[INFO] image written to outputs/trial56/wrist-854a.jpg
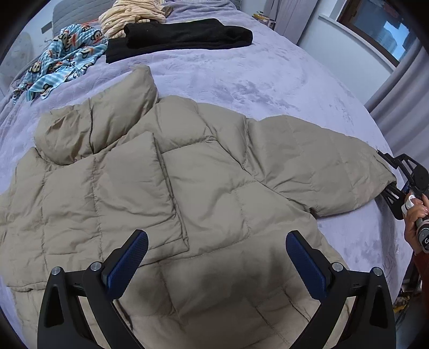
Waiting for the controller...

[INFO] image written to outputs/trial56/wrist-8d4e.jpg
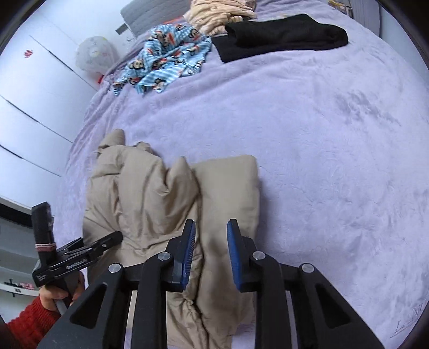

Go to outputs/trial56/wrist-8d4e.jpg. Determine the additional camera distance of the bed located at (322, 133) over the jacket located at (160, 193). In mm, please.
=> 55
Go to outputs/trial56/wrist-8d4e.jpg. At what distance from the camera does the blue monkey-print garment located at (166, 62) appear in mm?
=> 509
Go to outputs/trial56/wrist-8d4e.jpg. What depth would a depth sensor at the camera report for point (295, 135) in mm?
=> 260
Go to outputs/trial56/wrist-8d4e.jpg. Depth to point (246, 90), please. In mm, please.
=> 339
